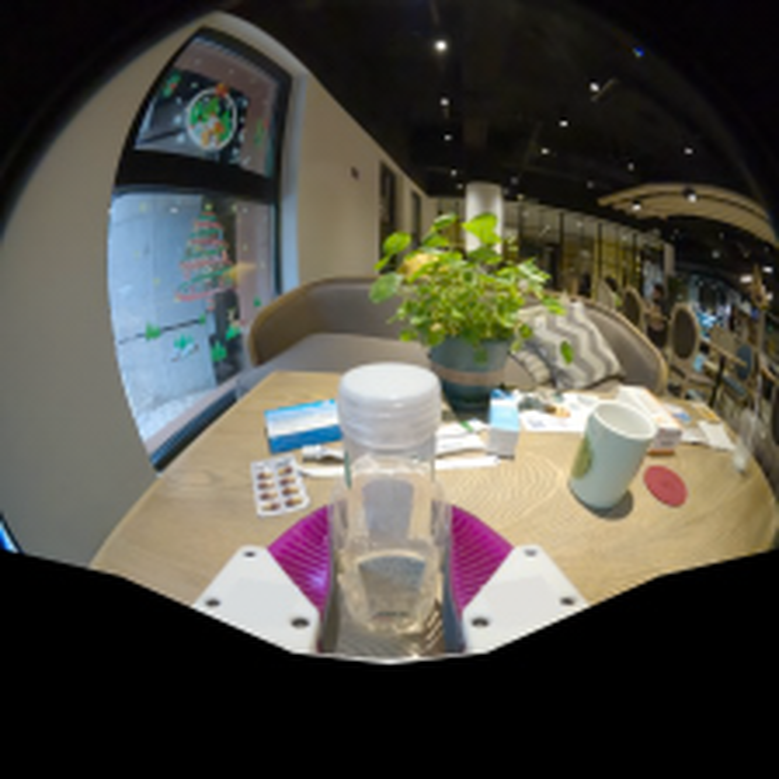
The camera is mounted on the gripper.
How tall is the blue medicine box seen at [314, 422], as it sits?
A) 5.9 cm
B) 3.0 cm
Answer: B
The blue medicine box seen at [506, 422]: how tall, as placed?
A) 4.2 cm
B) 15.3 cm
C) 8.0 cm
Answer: A
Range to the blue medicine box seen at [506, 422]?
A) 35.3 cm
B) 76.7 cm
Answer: A
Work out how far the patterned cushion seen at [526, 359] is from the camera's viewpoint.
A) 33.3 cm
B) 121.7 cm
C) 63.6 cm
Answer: B
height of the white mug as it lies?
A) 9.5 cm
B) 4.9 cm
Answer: A
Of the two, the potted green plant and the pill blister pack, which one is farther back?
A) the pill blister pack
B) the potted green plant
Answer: B
